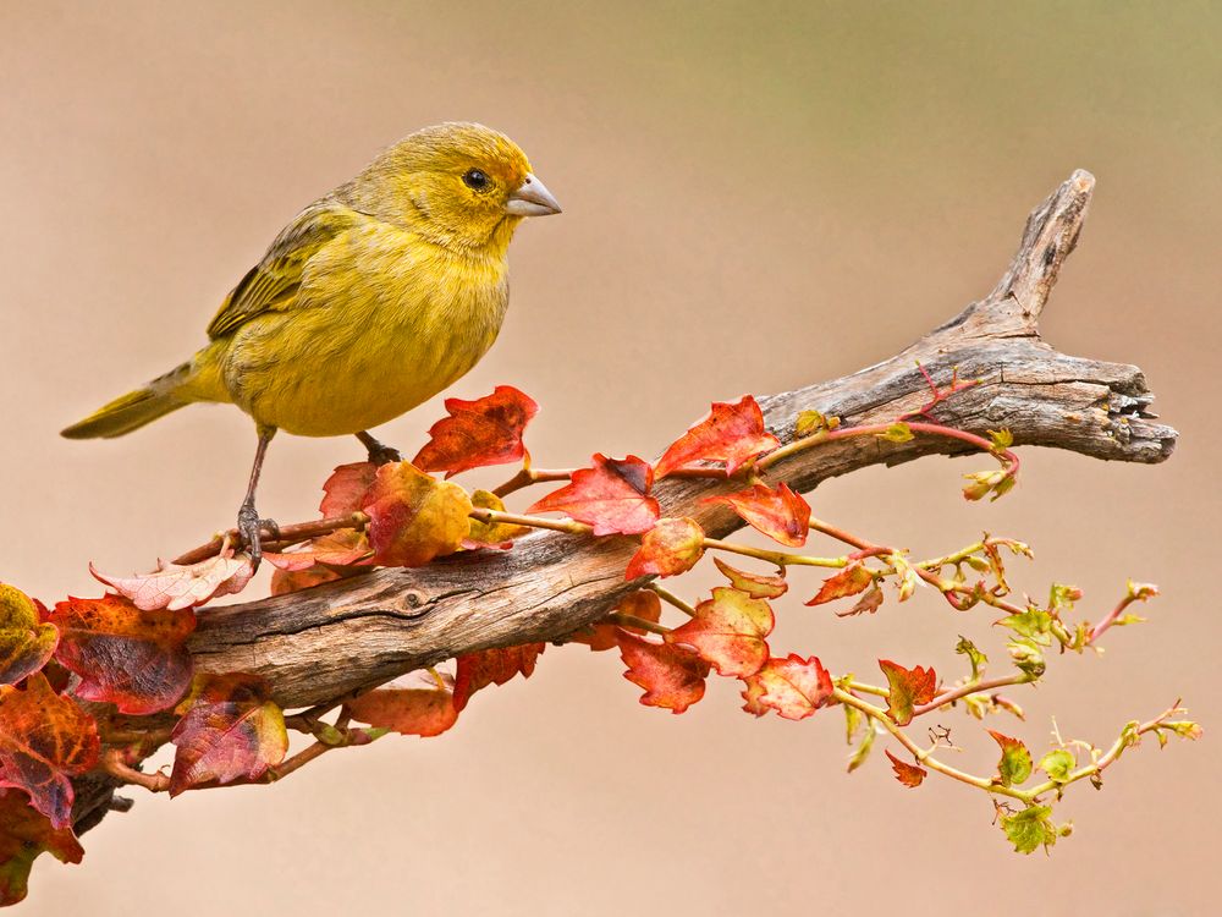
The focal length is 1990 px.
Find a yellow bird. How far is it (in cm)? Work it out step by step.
Position in the image: (361, 300)
Opposite edges: (67, 435), (529, 164)
Apparent size = sqrt((529 - 67)^2 + (435 - 164)^2) = 536 px
Real size ≈ 14.2 cm
Depth = focal length * real size / apparent size = 1990 * 14.2 / 536 = 52.7 cm
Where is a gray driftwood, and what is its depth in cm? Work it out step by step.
Position in the image: (590, 574)
Opposite edges: (86, 779), (1129, 368)
Apparent size = sqrt((1129 - 86)^2 + (779 - 368)^2) = 1121 px
Real size ≈ 25.2 cm
Depth = focal length * real size / apparent size = 1990 * 25.2 / 1121 = 44.7 cm
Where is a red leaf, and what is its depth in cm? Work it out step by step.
Position in the image: (182, 582)
Opposite edges: (94, 577), (253, 574)
Apparent size = sqrt((253 - 94)^2 + (577 - 574)^2) = 159 px
Real size ≈ 3.3 cm
Depth = focal length * real size / apparent size = 1990 * 3.3 / 159 = 41.3 cm
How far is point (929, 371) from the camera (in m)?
0.466
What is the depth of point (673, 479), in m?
0.456
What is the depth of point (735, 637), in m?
0.425
